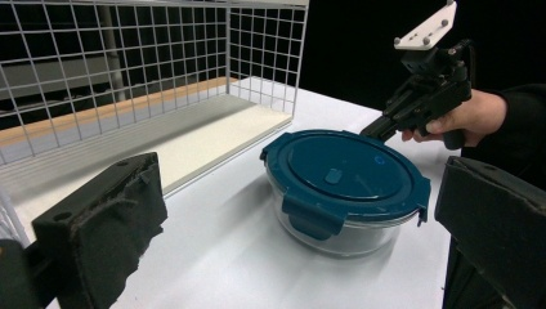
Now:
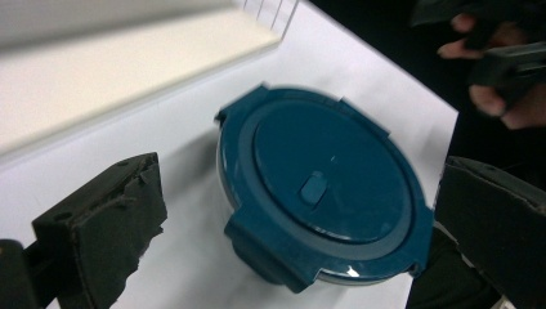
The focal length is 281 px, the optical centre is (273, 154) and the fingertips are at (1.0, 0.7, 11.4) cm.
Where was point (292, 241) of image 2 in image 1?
[324, 202]
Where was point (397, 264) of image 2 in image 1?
[407, 207]
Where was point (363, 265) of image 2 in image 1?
[381, 209]
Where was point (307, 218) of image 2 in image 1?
[332, 190]
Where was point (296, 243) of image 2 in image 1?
[328, 202]
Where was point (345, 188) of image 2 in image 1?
[357, 174]
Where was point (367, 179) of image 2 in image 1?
[372, 167]
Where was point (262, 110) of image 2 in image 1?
[290, 144]
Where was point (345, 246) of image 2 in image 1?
[364, 202]
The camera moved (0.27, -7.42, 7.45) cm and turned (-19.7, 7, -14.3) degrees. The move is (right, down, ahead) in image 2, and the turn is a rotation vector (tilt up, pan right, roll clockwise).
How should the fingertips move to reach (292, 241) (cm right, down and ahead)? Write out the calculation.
In image 1: (324, 202)
Lens distortion: small
Corrected for the turn = (324, 202) rotated by (19.7, -7, 14.3) degrees = (288, 112)
Disparity in y = 112 − 241 = -129 px
Pixels from centre = 112 − 154 = -42 px
Depth = (focal length × move down − pixels from centre × move ahead) ÷ disparity = (281 × (-7.42) − (-42) × 7.45) ÷ (-129) = (-2085.02 − (-312.9)) ÷ (-129) = -1772.12 ÷ (-129) = 13.7 cm
Right of the camera = (x − centre x) × depth ÷ focal length = (292 − 273) × 13.7 ÷ 281 = 0.9 cm
Down from the camera = (y − centre y) × depth ÷ focal length = (241 − 154) × 13.7 ÷ 281 = 4.2 cm
From the fingertips = (right, down, depth) − fingertips = (0.9, 4.2, 13.7) − (1.0, 0.7, 11.4) = (-0.1, 3.5, 2.3) cm
Would the fingertips close on that exact spot? no
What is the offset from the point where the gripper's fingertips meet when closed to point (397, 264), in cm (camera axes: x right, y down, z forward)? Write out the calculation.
In image 1: (407, 207)
Lens distortion: small
Corrected for the turn = (407, 207) rotated by (19.7, -7, 14.3) degrees = (360, 135)
Disparity in y = 135 − 264 = -129 px
Pixels from centre = 135 − 154 = -19 px
Depth = (focal length × move down − pixels from centre × move ahead) ÷ disparity = (281 × (-7.42) − (-19) × 7.45) ÷ (-129) = (-2085.02 − (-141.55)) ÷ (-129) = -1943.47 ÷ (-129) = 15.1 cm
Right of the camera = (x − centre x) × depth ÷ focal length = (397 − 273) × 15.1 ÷ 281 = 6.7 cm
Down from the camera = (y − centre y) × depth ÷ focal length = (264 − 154) × 15.1 ÷ 281 = 5.9 cm
From the fingertips = (right, down, depth) − fingertips = (6.7, 5.9, 15.1) − (1.0, 0.7, 11.4) = (5.7, 5.2, 3.7) cm
Would the fingertips close on that exact spot? no
